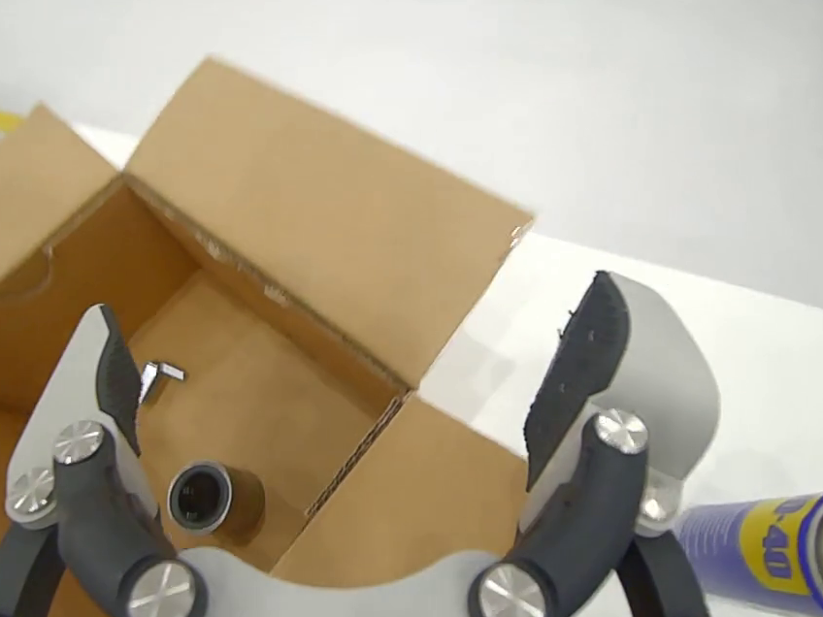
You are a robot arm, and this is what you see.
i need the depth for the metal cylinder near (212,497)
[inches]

Roughly 13.7in from the viewpoint.

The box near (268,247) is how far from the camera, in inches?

Its depth is about 12.0in.

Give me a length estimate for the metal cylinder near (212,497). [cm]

I'd guess 7.8cm.

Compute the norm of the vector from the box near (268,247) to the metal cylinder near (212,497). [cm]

roughly 19.7cm

